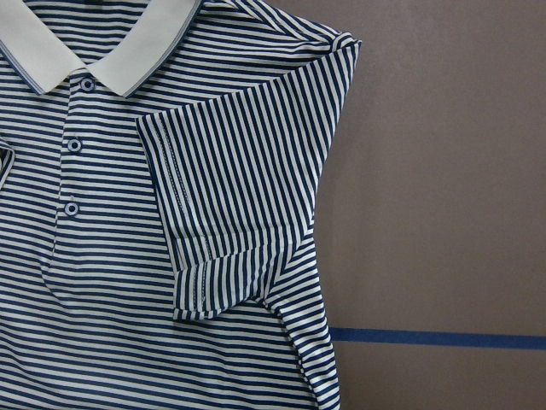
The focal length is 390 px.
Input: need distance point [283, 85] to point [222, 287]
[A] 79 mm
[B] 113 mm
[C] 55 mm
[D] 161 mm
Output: D
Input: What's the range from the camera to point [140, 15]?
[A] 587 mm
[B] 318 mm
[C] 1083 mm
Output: B
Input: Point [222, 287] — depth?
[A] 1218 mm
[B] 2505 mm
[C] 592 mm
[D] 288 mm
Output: D
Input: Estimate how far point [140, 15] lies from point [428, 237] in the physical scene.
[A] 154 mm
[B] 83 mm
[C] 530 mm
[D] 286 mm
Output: D
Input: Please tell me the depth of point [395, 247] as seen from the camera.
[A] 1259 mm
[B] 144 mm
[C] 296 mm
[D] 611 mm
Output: C
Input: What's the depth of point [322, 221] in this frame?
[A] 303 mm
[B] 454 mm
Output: A
